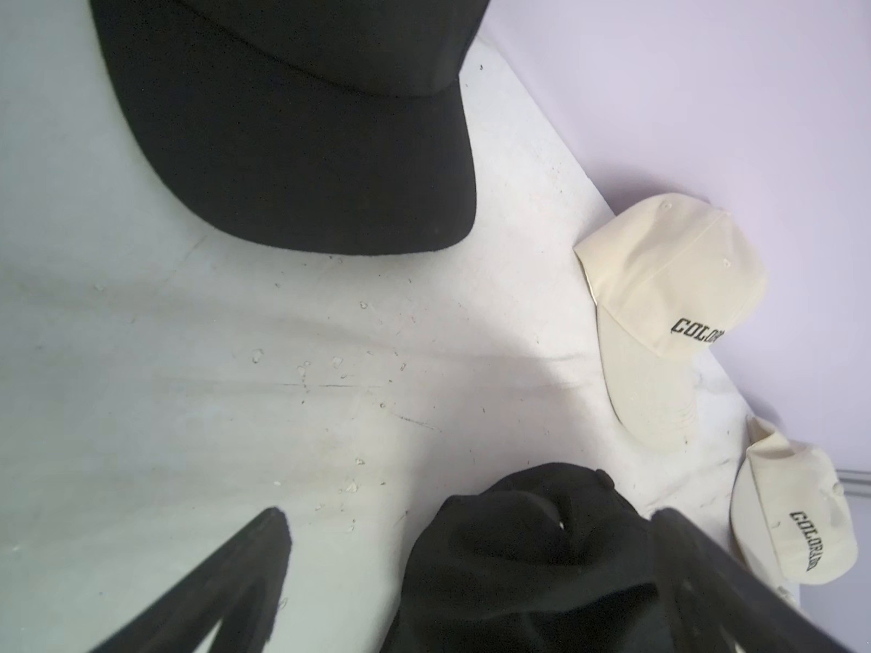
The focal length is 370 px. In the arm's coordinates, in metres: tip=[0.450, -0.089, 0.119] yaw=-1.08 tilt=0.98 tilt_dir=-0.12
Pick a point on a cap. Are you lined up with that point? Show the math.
Cap: pixel (673, 266)
Going straight down, the gripper lands at: (337, 488)
Error right in the picture ≈ 0.244 m
Error up in the picture ≈ 0.150 m
Picture right, in the arm's axes = (cos(yaw), sin(yaw)) = (cos(-1.08), sin(-1.08)) = (0.471, -0.882)
Picture up, in the arm's axes = (-sin(yaw), cos(yaw)) = (0.882, 0.471)
Move = error right × picture right + error up × picture up = 0.244 × (0.471, -0.882) + 0.150 × (0.882, 0.471) = (0.247, -0.145) m
New position = tip + move = (0.450, -0.089) + (0.247, -0.145) = (0.697, -0.234) m
Distance to move = √(0.247² + (-0.145)²) = 0.286 m
Lined up (within 0.02 m)? 0.286 ≥ 0.02, so no
